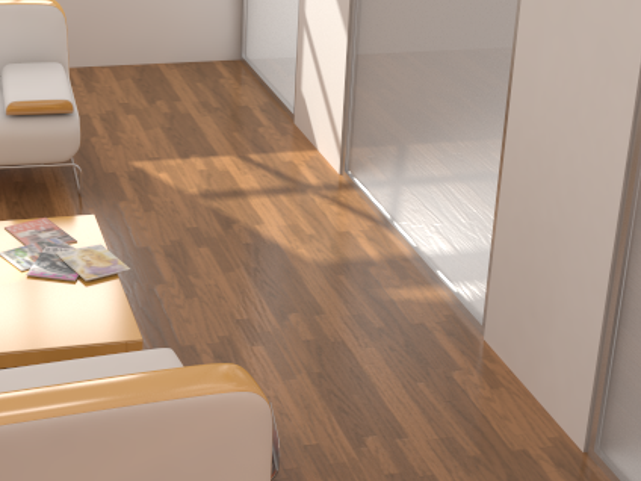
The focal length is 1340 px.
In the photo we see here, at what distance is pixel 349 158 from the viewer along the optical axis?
18.9 feet

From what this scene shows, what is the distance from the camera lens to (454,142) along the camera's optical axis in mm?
4676

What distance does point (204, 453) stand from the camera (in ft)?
9.36

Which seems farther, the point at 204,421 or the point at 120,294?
the point at 120,294

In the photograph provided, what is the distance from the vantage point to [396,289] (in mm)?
4833

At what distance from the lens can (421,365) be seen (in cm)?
433

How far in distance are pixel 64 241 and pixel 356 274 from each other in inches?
42.1

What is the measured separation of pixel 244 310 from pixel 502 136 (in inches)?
42.0

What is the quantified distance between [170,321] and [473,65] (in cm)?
133

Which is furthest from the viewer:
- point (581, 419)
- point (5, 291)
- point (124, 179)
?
point (124, 179)

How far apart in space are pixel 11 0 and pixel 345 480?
3019 mm

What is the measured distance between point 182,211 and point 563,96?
79.0 inches

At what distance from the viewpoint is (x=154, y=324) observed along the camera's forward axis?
4.49 m

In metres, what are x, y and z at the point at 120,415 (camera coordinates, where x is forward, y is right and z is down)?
(2.74, -0.41, 0.36)

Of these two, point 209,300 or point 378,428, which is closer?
point 378,428

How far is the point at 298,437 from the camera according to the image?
3.89 meters

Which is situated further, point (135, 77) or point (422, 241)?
point (135, 77)

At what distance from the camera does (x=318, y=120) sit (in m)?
6.10

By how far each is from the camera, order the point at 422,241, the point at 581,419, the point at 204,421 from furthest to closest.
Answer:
the point at 422,241, the point at 581,419, the point at 204,421

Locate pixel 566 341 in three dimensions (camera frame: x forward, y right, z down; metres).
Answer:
(3.96, 0.71, 0.29)

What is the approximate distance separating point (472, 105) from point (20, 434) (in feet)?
7.56

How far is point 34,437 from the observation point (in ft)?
8.79

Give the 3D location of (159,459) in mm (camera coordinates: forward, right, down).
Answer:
(2816, -340, 460)
